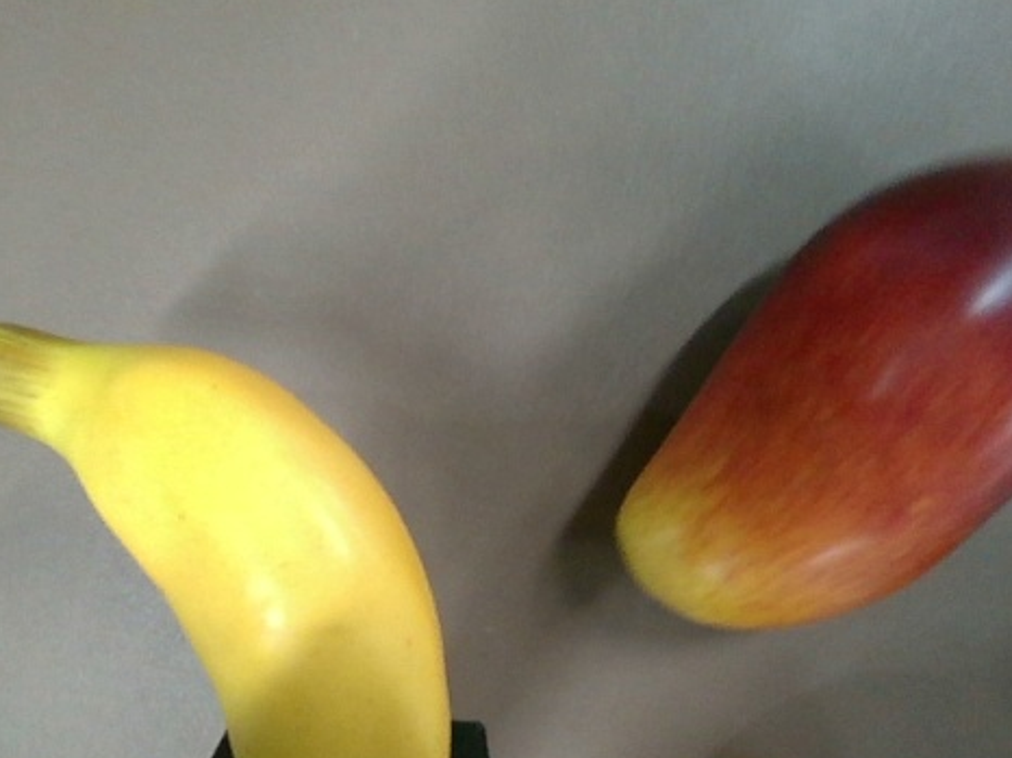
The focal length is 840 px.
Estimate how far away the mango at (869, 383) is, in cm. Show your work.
True size: about 6.1 cm
Endpoints: (774, 288), (995, 509)
Size in pixels = sqrt((995 - 774)^2 + (509 - 288)^2) = 313 px
Distance = focal length * true size / size in pixels = 840 * 6.1 / 313 = 16.4 cm
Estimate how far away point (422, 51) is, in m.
0.209
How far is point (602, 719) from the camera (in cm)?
22.8
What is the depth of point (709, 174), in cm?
20.6
